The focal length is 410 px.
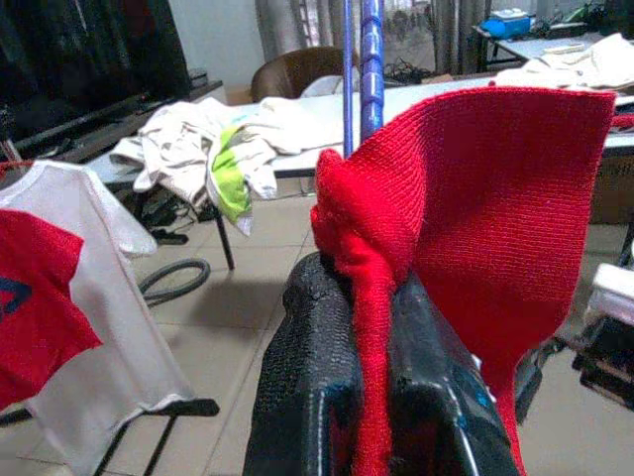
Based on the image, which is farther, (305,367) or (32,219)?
(32,219)

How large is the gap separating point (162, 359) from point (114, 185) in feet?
1.685

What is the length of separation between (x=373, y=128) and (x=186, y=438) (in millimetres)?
1244

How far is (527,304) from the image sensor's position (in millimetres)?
106

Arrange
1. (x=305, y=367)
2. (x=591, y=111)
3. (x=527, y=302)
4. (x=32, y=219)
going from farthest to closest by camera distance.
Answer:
(x=32, y=219) → (x=527, y=302) → (x=591, y=111) → (x=305, y=367)

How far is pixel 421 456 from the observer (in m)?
0.056

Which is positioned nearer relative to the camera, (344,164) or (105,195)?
(344,164)

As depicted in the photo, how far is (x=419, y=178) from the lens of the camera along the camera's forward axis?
75 millimetres

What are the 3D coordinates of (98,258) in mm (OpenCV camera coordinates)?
(-521, 41, 917)

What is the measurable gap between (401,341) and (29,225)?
827mm

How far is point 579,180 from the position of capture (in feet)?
0.299

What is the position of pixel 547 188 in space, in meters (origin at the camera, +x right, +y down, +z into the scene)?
(0.052, -0.012, 0.093)

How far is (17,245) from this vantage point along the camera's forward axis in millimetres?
694

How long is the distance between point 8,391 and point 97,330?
25.2cm

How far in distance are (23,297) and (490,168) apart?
87.8cm

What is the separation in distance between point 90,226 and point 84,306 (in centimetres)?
19.7

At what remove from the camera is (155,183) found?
885mm

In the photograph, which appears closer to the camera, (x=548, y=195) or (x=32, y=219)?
(x=548, y=195)

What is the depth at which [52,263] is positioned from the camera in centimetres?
72.7

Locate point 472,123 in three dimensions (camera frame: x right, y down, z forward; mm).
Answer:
(31, -24, 83)

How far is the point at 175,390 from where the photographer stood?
120.6 cm

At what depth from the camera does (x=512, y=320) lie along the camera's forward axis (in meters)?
0.111

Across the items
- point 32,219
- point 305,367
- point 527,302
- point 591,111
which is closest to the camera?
point 305,367
